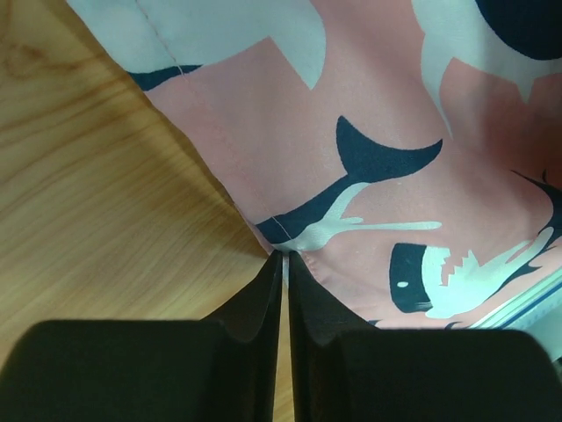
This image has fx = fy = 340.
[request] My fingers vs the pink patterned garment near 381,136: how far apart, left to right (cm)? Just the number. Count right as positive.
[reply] +3.5
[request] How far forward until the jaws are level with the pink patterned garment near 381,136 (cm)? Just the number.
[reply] 1.9
